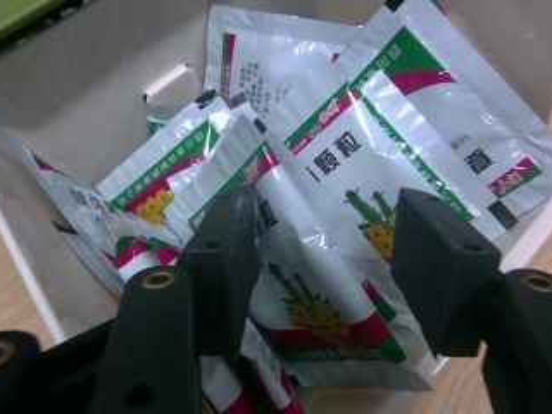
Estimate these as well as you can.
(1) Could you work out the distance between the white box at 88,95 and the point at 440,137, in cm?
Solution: 13.2
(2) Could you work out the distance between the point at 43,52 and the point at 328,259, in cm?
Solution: 12.2
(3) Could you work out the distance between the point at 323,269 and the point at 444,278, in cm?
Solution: 2.7
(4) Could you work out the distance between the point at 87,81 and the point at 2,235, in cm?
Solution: 8.5
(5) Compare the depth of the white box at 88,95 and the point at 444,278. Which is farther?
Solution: white box at 88,95
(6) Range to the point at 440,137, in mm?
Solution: 120
